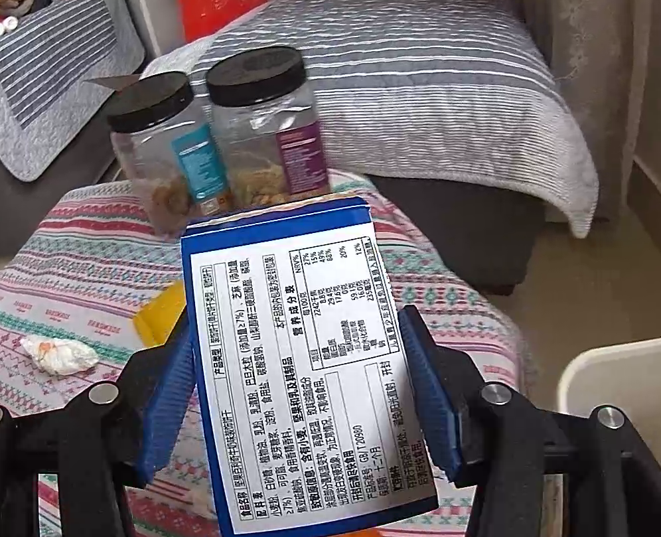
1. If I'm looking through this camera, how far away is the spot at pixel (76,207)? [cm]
50.0 centimeters from the camera.
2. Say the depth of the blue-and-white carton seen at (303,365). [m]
The depth is 0.100 meters.
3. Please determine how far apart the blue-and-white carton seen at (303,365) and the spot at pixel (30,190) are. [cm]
Around 91.4 centimeters, point to point.
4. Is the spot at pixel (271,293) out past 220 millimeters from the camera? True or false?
false
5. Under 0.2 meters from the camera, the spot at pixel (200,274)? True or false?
true
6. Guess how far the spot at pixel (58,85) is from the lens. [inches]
I'd estimate 29.5 inches.
